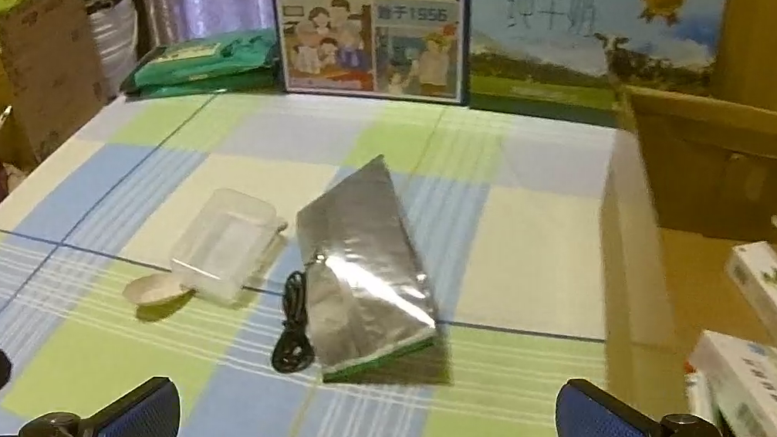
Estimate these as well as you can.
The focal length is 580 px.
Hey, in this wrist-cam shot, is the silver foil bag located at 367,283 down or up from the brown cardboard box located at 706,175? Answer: Down
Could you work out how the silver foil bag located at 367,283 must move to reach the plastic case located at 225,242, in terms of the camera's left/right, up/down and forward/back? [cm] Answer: Left 11.7cm / up 2.8cm / forward 9.1cm
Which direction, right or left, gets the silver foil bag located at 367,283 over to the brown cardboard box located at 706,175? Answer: Right
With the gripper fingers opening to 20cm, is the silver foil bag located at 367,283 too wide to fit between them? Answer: Nope
